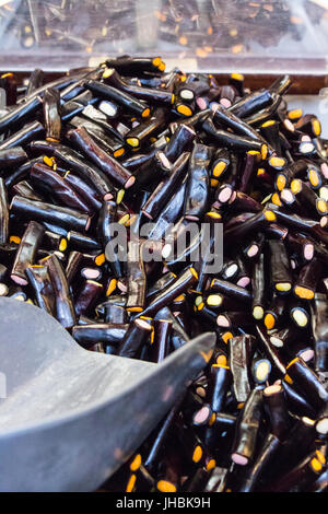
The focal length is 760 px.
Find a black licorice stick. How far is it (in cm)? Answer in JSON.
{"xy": [78, 166], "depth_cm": 40.9}
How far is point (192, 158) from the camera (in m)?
0.405
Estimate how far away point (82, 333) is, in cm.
36.1
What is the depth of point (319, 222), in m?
0.404
